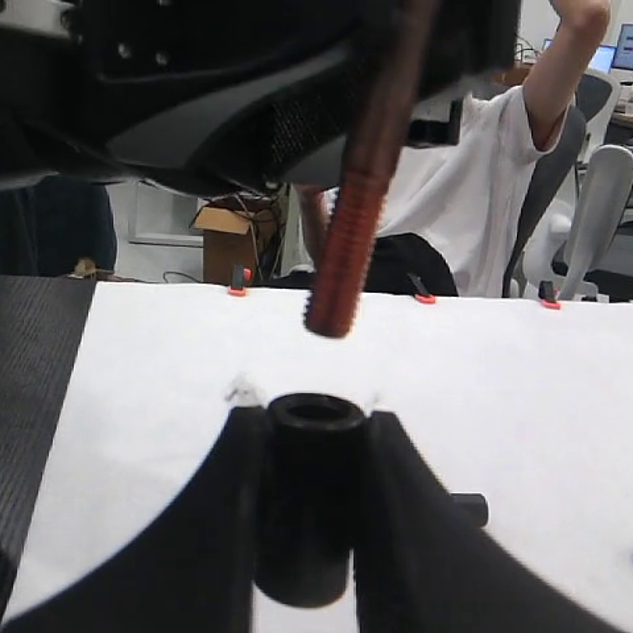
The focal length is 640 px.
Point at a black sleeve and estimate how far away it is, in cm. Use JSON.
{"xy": [311, 508], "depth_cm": 10.3}
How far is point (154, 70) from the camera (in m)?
0.123
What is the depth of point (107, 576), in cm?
7.0
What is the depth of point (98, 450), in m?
0.379
